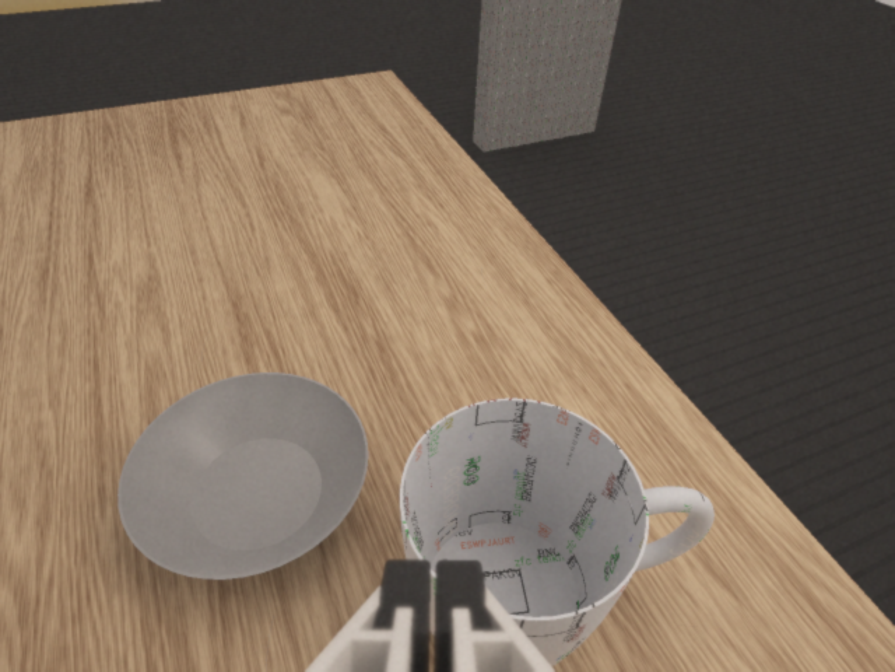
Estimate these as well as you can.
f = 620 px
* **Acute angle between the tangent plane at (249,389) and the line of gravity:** 40°
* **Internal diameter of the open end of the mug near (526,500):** 89 mm
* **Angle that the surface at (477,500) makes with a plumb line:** 9°
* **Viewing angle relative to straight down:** 46°
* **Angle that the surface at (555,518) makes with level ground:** 81°
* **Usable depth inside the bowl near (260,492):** 26 mm
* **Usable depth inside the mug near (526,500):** 87 mm
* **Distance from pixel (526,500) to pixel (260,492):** 137 mm
